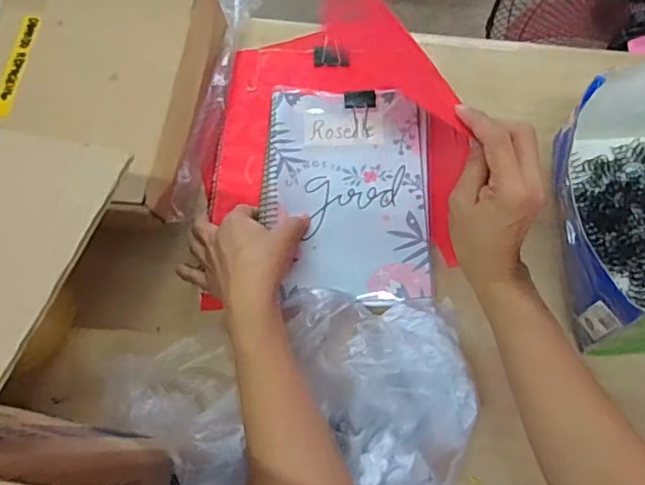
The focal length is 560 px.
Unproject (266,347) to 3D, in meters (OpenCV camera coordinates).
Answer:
(-0.039, 0.076, 0.419)

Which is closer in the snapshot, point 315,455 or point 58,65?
point 315,455

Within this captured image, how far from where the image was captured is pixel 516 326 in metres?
0.398

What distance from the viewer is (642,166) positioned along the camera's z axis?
54.5cm

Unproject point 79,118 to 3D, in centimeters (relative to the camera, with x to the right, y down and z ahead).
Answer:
(-23.4, -12.3, 57.0)

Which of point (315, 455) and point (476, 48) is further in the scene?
point (476, 48)

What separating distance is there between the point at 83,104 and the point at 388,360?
394mm

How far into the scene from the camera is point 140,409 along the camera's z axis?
41.7 cm

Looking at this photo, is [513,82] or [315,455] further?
[513,82]

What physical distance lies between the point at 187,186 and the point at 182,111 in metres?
0.077

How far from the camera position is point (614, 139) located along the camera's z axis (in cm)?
55.3

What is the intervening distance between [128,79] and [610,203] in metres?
0.506

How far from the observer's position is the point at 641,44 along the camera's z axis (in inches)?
27.50

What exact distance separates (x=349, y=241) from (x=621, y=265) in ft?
0.876

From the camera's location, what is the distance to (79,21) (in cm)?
62.1

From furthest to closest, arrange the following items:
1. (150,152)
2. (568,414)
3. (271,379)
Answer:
(150,152)
(271,379)
(568,414)

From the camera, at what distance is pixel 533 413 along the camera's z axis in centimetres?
38.5

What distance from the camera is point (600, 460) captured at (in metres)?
0.350

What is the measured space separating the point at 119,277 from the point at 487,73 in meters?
0.461

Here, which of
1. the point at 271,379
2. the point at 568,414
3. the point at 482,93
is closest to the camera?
the point at 568,414

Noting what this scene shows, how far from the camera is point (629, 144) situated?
0.549m

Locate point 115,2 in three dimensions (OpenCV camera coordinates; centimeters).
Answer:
(-21.9, -26.0, 62.0)

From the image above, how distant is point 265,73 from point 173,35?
101mm
